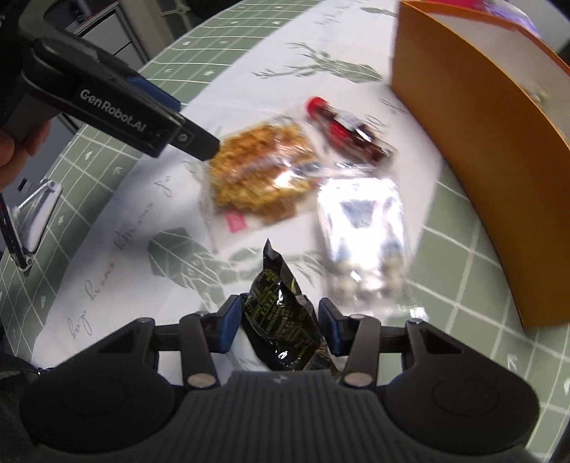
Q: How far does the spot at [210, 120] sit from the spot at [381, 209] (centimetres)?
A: approx 20.8 centimetres
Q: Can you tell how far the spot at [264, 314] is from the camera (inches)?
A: The spot at [264, 314] sits about 5.0 inches away.
